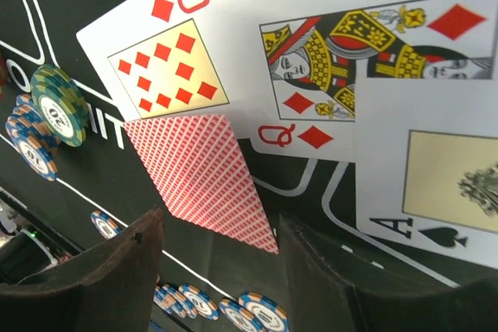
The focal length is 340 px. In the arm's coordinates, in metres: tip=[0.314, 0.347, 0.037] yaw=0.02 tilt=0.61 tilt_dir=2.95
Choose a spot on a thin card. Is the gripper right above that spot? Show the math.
Thin card: pixel (427, 132)
Going straight down, the gripper lands at: (236, 197)
Error right in the image ≈ 0.060 m
Error up in the image ≈ 0.060 m
Image right, in the arm's axes = (cos(yaw), sin(yaw)) = (cos(0.02), sin(0.02)) = (1.000, 0.020)
Image up, in the arm's axes = (-sin(yaw), cos(yaw)) = (-0.020, 1.000)
Move = error right * image right + error up * image up = 0.060 * (1.000, 0.020) + 0.060 * (-0.020, 1.000) = (0.059, 0.061) m
New position = tip + move = (0.314, 0.347) + (0.059, 0.061) = (0.373, 0.408) m
Length of the move = sqrt(0.059^2 + 0.061^2) = 0.085 m
Lined up (within 0.02 m)? 0.085 >= 0.02, so no
